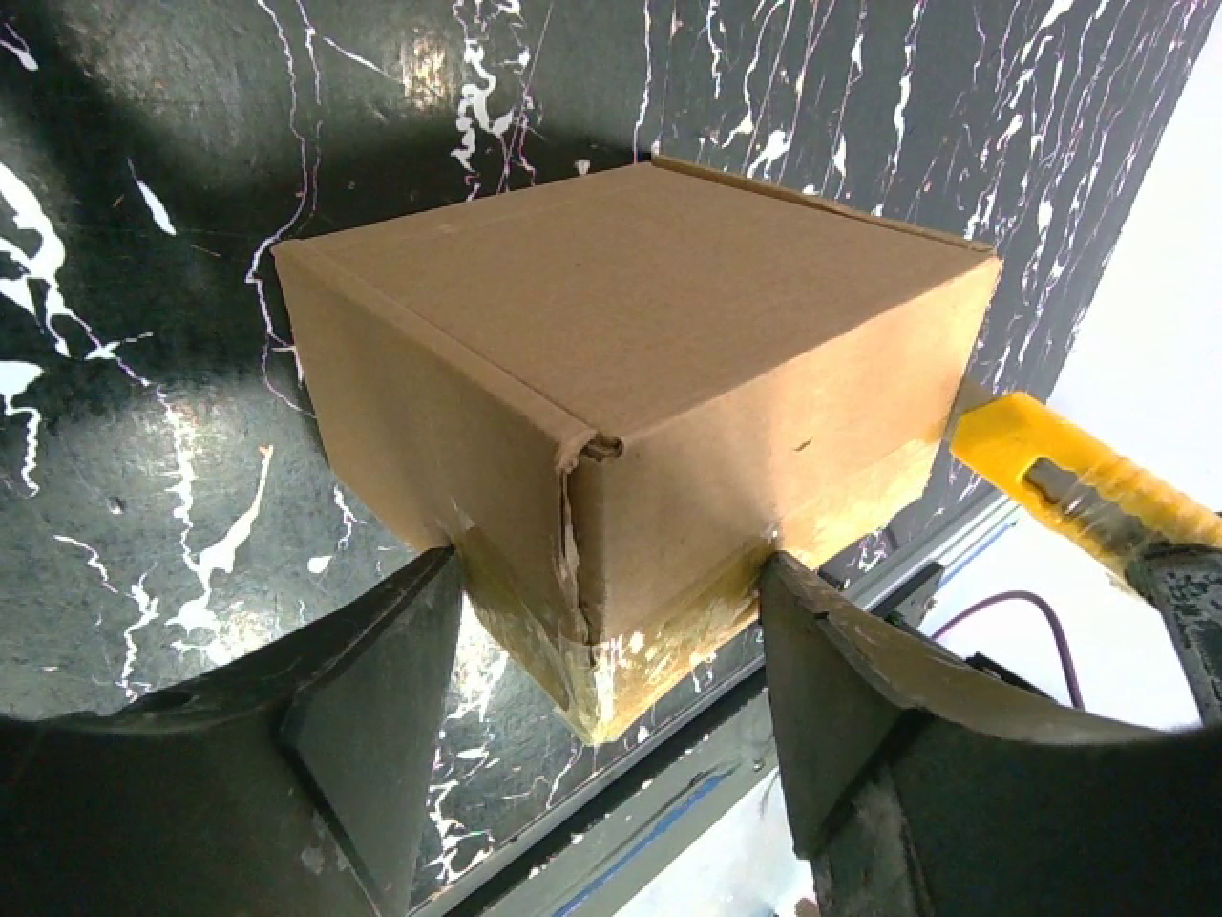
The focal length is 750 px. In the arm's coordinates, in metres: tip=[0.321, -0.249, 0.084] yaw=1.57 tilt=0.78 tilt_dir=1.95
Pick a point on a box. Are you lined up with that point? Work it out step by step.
Box: pixel (634, 381)
Spot straight below the gripper: (604, 562)
Offset right in the image ≈ -0.010 m (measured parallel to the ground, though from here the point appears right of the landing spot)
Offset up in the image ≈ 0.051 m
Image right, in the arm's axes = (cos(yaw), sin(yaw)) = (cos(1.57), sin(1.57)) = (0.001, 1.000)
Image up, in the arm's axes = (-sin(yaw), cos(yaw)) = (-1.000, 0.001)
Move = offset right × image right + offset up × image up = -0.010 × (0.001, 1.000) + 0.051 × (-1.000, 0.001) = (-0.051, -0.010) m
Goal = tip + move = (0.321, -0.249) + (-0.051, -0.010) = (0.270, -0.259) m
Distance to move = √((-0.051)² + (-0.010)²) = 0.052 m
Lined up (within 0.02 m)? 0.052 ≥ 0.02, so no
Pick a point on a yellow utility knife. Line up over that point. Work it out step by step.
Yellow utility knife: pixel (1100, 501)
Spot straight below the gripper: (604, 562)
Offset right in the image ≈ 0.080 m
Offset up in the image ≈ 0.011 m
Image right, in the arm's axes = (cos(yaw), sin(yaw)) = (cos(1.57), sin(1.57)) = (0.001, 1.000)
Image up, in the arm's axes = (-sin(yaw), cos(yaw)) = (-1.000, 0.001)
Move = offset right × image right + offset up × image up = 0.080 × (0.001, 1.000) + 0.011 × (-1.000, 0.001) = (-0.011, 0.080) m
Goal = tip + move = (0.321, -0.249) + (-0.011, 0.080) = (0.310, -0.169) m
Distance to move = √((-0.011)² + 0.080²) = 0.081 m
Already lined up (within 0.02 m)? 0.081 ≥ 0.02, so no
